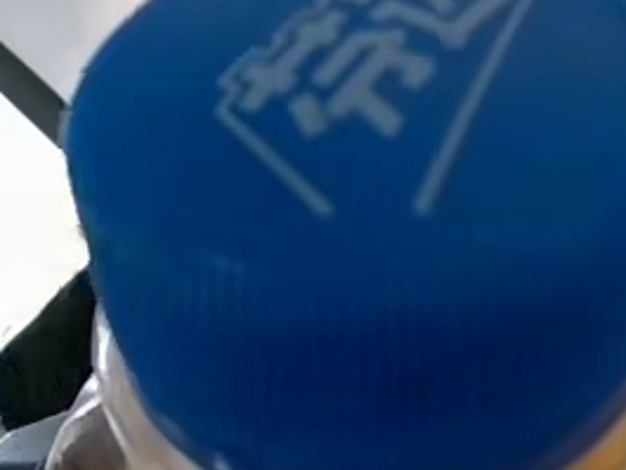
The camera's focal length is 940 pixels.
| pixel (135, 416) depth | 2.3 inches |
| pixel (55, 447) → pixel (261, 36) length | 1.4 inches |
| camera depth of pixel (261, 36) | 2.4 inches |
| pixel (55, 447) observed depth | 2.8 inches |
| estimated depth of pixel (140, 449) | 2.3 inches |
